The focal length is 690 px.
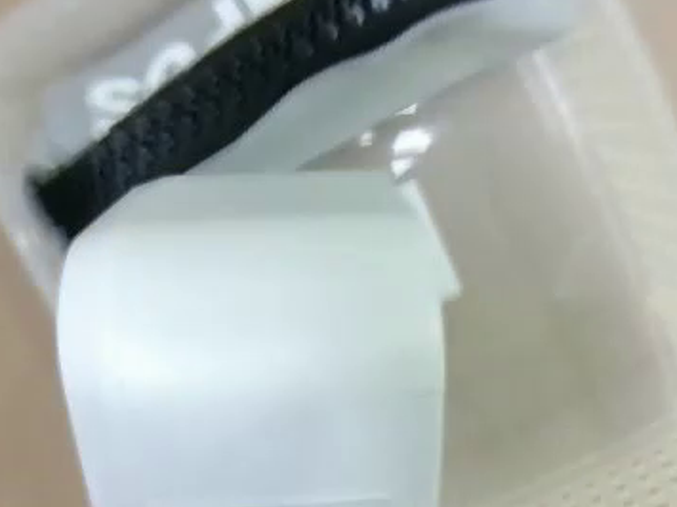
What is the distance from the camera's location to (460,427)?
0.305 meters

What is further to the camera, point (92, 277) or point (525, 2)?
point (525, 2)

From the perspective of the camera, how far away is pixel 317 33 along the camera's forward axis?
7.07 inches

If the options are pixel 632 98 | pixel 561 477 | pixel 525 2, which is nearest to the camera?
pixel 525 2

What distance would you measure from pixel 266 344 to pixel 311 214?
0.020 meters

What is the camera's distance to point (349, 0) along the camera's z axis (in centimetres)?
17.5

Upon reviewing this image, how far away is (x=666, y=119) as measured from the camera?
27.6 cm

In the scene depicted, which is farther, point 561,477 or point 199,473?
point 561,477

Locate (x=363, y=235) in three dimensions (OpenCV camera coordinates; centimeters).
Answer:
(0.3, -0.2, 8.8)

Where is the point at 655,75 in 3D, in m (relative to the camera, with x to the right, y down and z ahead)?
(0.138, -0.079, 0.273)

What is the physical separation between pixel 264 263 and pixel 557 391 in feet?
0.819

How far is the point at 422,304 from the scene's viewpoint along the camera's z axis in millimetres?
84

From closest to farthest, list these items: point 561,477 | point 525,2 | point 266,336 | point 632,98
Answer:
point 266,336, point 525,2, point 632,98, point 561,477

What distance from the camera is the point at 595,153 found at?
0.917 feet

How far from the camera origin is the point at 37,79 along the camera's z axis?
11.30 inches

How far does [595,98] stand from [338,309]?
235mm

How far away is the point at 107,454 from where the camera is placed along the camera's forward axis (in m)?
0.081

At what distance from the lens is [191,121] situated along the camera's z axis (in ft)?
0.625

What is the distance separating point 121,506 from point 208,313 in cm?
2.9

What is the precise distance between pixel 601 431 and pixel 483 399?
6.1cm

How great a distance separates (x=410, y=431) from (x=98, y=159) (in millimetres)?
147

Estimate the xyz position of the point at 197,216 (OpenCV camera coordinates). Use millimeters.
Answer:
(-19, -5, 90)

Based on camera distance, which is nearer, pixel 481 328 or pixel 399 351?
pixel 399 351
